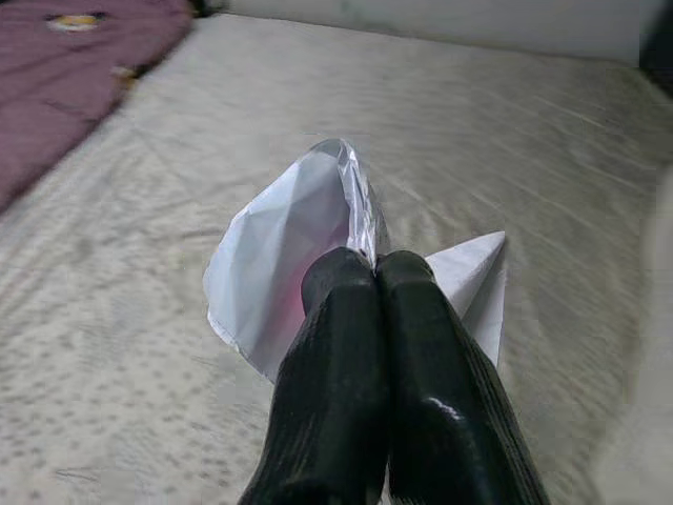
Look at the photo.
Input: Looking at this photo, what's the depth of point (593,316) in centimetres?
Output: 53.7
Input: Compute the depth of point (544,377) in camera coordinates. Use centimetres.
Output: 46.8
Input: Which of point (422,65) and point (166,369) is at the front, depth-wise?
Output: point (166,369)
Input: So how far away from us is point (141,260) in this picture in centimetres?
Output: 54.1
